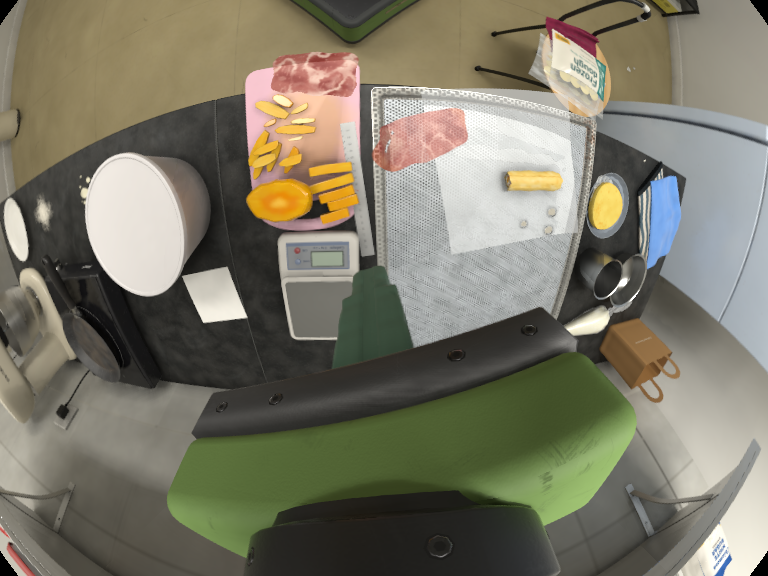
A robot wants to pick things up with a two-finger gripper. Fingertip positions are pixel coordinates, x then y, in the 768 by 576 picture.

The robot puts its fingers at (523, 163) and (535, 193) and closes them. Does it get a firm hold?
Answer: Yes

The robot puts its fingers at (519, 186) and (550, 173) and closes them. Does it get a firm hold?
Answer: No

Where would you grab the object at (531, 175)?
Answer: [[531, 194], [532, 163]]

